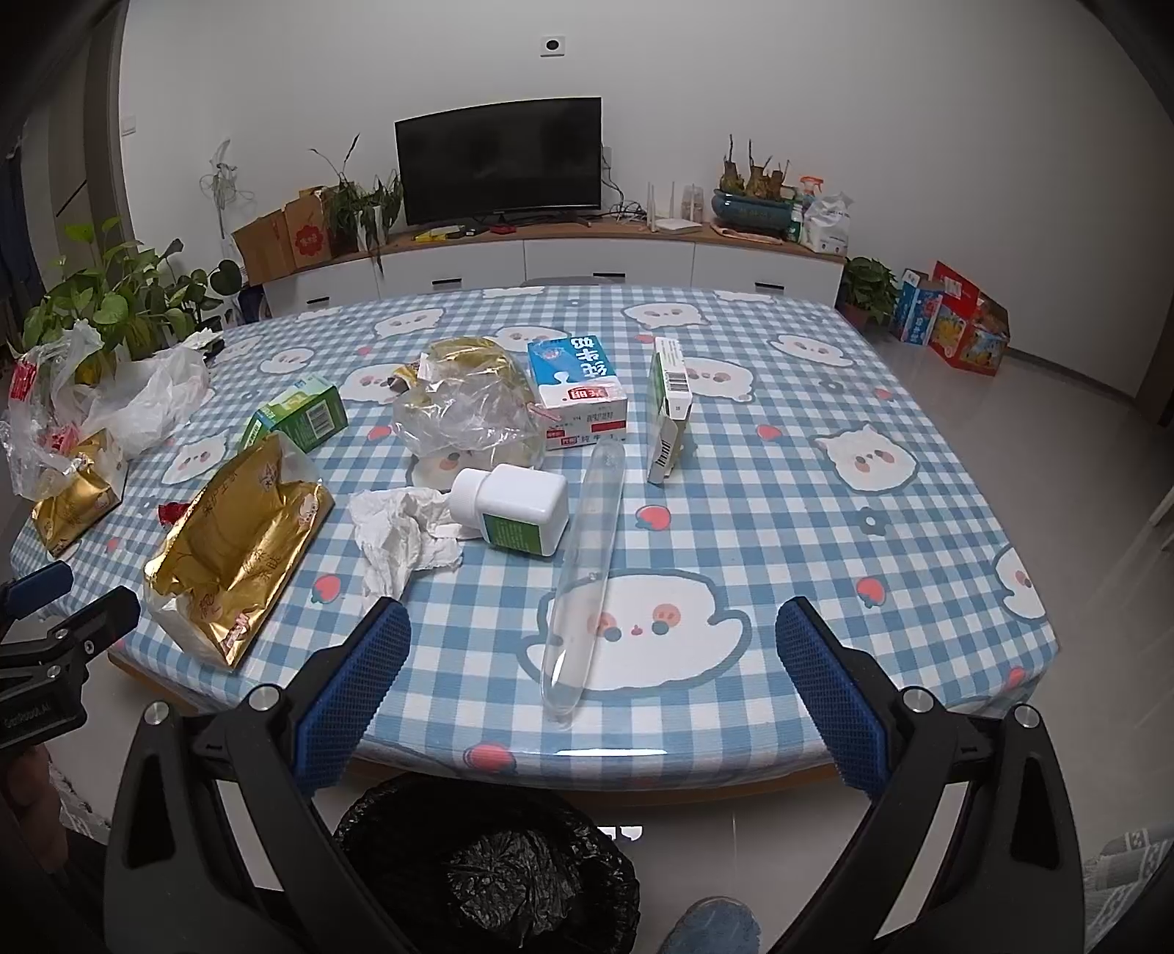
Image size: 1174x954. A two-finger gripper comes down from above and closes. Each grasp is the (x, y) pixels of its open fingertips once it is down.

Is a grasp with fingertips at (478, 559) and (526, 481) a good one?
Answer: Yes

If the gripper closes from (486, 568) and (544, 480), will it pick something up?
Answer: Yes

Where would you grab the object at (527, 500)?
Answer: [[445, 525], [579, 509]]

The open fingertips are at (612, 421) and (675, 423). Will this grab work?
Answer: No

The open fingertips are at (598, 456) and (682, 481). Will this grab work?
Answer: No

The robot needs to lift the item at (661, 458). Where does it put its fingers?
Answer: [[641, 404], [696, 409]]

